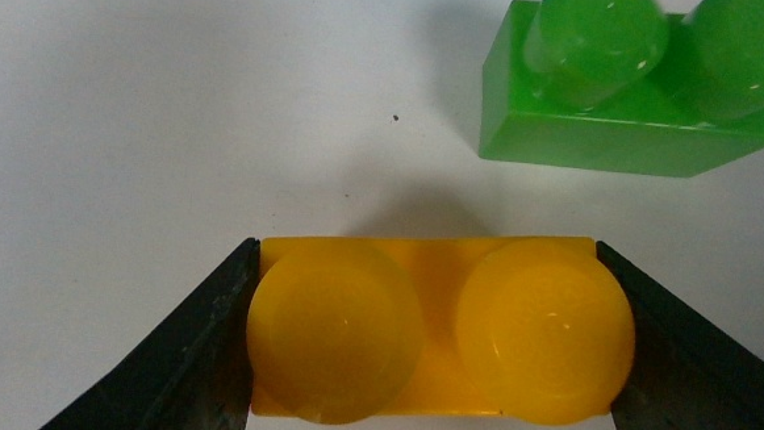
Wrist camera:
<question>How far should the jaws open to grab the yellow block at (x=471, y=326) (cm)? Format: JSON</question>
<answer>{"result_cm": 3}</answer>
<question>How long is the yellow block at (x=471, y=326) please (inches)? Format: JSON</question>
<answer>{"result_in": 2}</answer>
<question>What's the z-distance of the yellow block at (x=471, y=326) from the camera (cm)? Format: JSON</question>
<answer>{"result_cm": 8}</answer>
